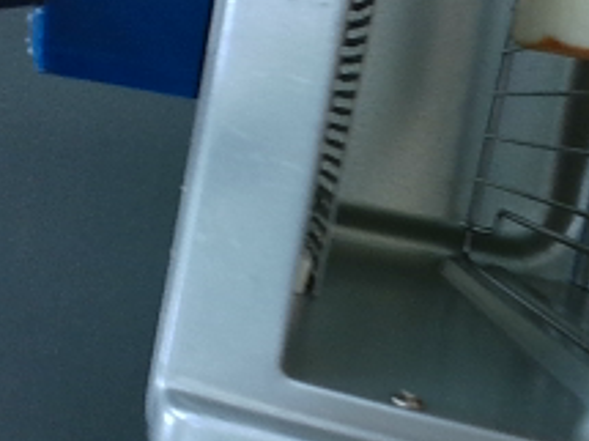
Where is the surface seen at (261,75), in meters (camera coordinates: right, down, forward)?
(-0.006, -0.027, 0.156)

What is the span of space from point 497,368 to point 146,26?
0.120 metres

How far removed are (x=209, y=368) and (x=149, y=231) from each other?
1.345ft

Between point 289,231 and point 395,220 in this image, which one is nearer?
point 289,231

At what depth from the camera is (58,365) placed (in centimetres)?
59.4

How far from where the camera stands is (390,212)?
14.67 inches

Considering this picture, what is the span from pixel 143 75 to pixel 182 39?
13 mm

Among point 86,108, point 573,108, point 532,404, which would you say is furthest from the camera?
point 86,108

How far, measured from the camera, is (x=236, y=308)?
159mm

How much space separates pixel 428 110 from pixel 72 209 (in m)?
0.280

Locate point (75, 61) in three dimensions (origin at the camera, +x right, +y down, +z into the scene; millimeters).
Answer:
(-53, -39, 209)

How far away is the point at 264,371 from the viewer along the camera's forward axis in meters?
0.159

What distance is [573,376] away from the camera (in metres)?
0.198

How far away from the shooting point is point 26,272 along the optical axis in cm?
57.5

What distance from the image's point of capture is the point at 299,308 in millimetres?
220

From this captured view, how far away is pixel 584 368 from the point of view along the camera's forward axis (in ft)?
0.658

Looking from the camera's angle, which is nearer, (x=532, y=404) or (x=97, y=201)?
(x=532, y=404)

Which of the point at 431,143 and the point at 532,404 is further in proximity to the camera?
the point at 431,143

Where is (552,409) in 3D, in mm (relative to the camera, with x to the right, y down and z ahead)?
(54, 40, 175)

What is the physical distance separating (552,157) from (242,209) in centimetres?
24.3

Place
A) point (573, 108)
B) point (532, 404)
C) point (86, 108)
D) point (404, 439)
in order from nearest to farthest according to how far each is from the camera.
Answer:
1. point (404, 439)
2. point (532, 404)
3. point (573, 108)
4. point (86, 108)

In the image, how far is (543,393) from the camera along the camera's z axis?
0.610 feet

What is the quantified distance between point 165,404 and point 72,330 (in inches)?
17.45
